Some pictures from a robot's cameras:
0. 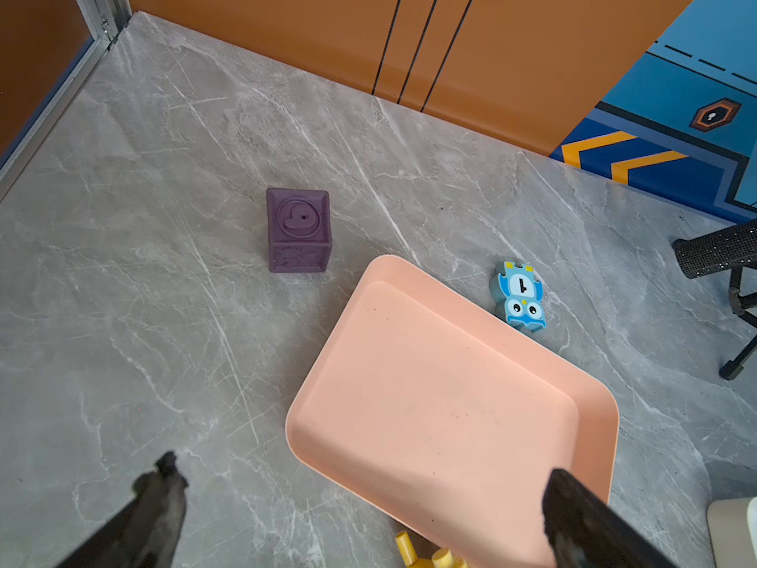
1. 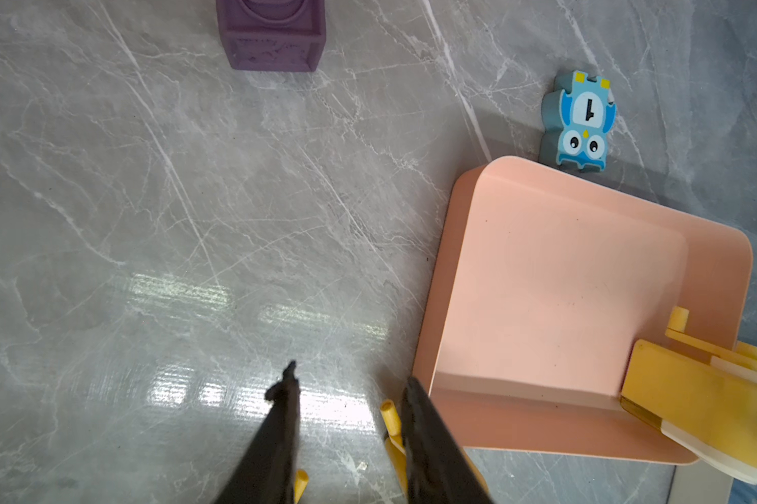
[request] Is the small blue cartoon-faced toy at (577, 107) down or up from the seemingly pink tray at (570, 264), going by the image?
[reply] up
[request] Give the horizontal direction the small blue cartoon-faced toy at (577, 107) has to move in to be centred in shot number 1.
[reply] left
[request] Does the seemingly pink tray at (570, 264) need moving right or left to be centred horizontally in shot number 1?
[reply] left
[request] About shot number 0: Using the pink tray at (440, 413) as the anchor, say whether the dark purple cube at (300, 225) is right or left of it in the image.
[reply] left
